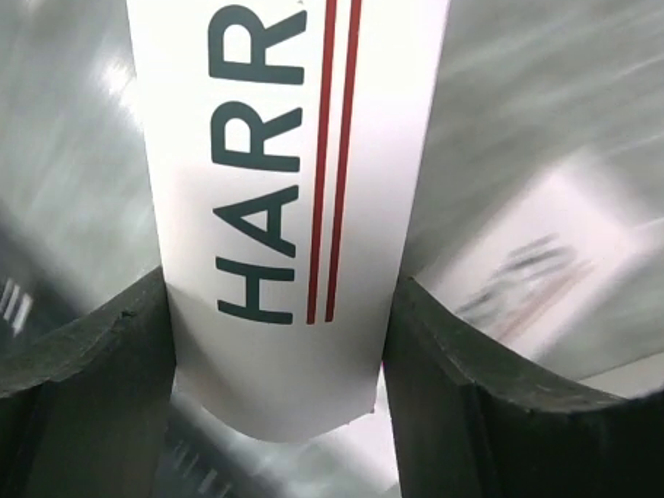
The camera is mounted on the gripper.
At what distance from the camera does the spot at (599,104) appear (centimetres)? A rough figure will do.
27 cm

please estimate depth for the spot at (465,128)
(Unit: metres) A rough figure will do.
0.27 m

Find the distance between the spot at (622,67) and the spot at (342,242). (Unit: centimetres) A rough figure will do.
22 cm

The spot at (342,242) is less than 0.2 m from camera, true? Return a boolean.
true

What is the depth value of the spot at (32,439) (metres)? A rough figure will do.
0.07 m

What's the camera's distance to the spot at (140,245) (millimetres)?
288 mm

